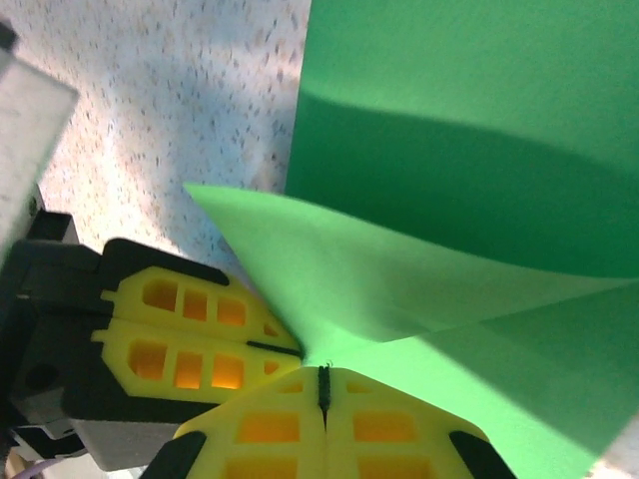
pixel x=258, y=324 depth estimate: 5.1 inches
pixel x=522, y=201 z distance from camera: 3.1 inches
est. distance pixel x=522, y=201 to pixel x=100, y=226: 9.3 inches
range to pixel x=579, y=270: 3.0 inches
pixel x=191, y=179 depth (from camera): 6.2 inches
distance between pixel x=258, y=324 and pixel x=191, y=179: 2.7 inches
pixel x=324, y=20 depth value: 3.9 inches
